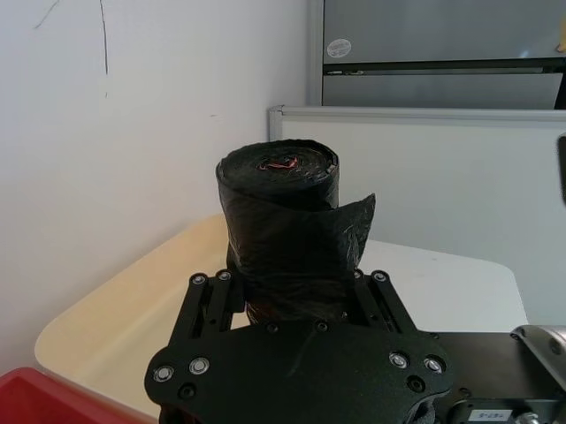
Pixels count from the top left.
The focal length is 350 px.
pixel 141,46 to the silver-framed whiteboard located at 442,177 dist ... 65.3 cm
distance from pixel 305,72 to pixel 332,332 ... 110.1 cm
